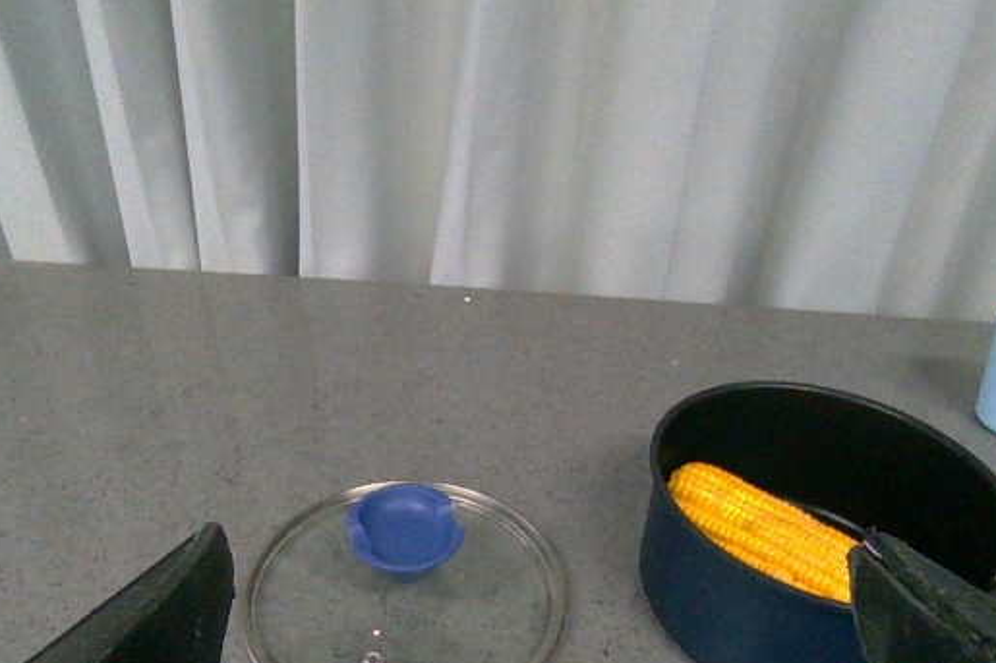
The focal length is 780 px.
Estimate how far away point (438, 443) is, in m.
0.528
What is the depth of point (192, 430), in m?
0.538
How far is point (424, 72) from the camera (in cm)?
64.7
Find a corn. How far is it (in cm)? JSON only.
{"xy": [755, 526], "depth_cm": 38.6}
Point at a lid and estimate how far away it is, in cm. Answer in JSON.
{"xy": [372, 652], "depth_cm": 37.9}
